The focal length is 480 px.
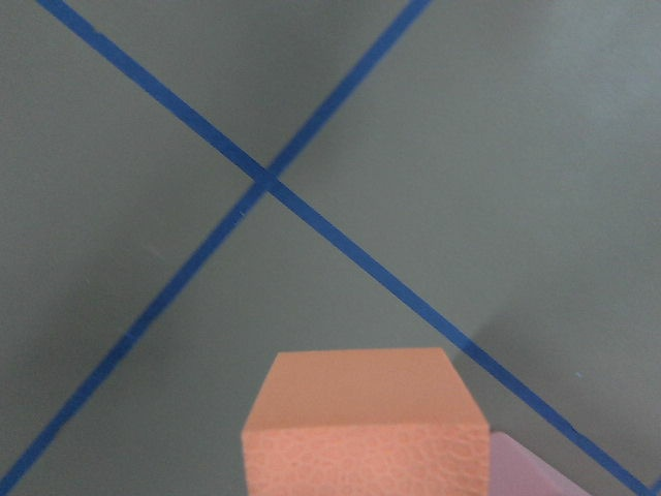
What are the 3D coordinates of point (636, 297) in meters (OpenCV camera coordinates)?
(0.222, 0.034, 0.347)

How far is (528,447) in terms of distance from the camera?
0.360m

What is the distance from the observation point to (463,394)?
111 millimetres

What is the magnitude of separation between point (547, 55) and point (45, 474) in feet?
1.438

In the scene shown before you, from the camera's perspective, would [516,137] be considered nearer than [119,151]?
No

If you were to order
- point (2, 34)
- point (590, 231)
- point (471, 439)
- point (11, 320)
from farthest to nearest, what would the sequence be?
point (590, 231)
point (11, 320)
point (2, 34)
point (471, 439)

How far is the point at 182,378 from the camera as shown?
32.4cm

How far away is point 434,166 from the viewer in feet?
1.037

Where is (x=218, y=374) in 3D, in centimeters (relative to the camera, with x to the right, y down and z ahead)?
(-7.6, 8.5, 32.7)

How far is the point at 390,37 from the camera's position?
29.9 cm

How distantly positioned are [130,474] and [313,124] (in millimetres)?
270

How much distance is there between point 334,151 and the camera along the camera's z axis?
1.011 feet

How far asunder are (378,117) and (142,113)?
14.6 centimetres

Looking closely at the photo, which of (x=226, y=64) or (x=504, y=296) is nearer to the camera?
(x=226, y=64)

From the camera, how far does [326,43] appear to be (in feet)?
0.971

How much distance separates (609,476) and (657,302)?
143mm

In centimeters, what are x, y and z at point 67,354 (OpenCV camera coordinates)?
(-17.2, 6.9, 31.4)

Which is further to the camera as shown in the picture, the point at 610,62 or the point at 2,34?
the point at 610,62

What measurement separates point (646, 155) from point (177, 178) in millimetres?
315

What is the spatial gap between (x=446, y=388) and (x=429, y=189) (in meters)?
0.220

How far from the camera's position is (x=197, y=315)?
0.318 meters

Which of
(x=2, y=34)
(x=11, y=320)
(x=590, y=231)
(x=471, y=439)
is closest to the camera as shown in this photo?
(x=471, y=439)

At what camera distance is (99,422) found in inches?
12.76
